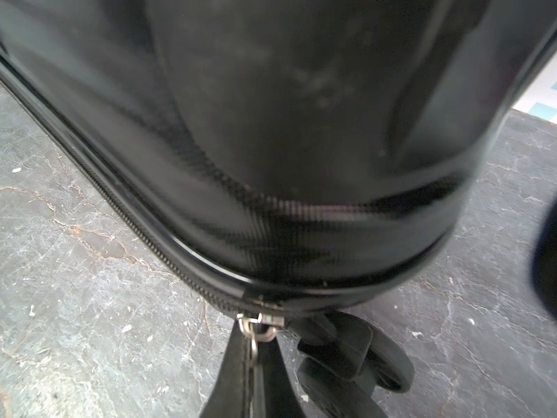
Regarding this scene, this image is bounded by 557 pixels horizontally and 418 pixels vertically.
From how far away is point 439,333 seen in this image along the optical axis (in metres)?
0.194

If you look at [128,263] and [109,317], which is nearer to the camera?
[109,317]

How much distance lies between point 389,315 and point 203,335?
5.65 inches

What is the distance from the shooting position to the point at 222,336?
169 mm

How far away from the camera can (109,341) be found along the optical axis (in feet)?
0.514

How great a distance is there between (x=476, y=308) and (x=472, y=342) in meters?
0.028

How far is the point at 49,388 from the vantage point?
0.138 meters

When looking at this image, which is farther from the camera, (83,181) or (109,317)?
(83,181)

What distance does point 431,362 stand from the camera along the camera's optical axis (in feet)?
0.595

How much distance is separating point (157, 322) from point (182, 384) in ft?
0.143

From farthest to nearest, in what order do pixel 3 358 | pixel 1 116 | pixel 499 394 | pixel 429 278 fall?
pixel 1 116
pixel 429 278
pixel 499 394
pixel 3 358

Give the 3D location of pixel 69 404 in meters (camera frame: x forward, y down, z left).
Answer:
(0.136, 0.115, 0.132)

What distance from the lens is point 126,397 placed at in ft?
0.467

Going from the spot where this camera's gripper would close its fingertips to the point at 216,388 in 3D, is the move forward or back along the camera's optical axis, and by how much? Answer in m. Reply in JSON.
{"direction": "back", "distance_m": 0.032}

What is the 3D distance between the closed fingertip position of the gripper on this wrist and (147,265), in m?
0.140

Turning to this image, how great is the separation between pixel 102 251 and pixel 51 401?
0.098 metres

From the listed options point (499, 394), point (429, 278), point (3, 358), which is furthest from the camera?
point (429, 278)

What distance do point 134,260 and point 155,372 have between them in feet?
0.278

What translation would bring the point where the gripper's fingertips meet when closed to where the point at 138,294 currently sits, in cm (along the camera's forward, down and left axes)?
(8.1, 1.5, 10.2)

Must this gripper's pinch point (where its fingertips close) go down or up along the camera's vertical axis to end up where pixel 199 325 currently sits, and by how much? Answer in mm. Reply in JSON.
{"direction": "down", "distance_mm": 32}

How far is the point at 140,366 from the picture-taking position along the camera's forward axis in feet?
0.498

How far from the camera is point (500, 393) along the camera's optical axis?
0.582 ft

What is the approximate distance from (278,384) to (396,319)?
161 millimetres

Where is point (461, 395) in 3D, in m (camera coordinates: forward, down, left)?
(0.173, 0.115, -0.119)

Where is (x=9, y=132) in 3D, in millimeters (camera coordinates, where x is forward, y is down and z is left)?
(261, -93, 349)

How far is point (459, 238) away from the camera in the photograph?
24.9cm
